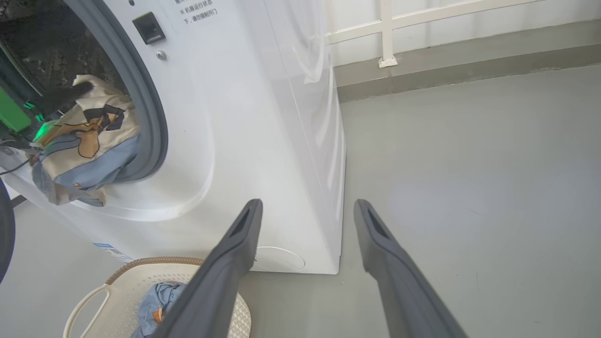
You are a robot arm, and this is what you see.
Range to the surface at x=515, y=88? 68 centimetres
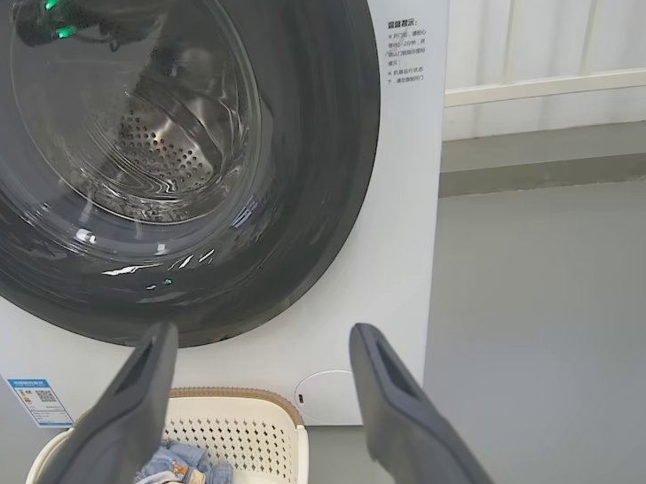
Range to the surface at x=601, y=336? 70 centimetres
